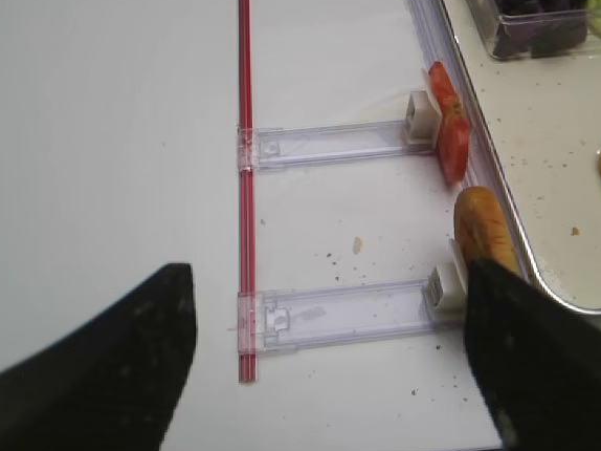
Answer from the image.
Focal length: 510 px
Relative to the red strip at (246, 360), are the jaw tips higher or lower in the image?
higher
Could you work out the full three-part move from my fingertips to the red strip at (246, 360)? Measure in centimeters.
5.0 cm to the left, then 15.0 cm down, then 15.2 cm forward
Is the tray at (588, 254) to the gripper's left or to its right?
right
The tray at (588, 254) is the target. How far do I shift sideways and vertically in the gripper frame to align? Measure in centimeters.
17.8 cm to the right, then 10.6 cm down
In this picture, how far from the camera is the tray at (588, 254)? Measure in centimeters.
about 35.0 cm
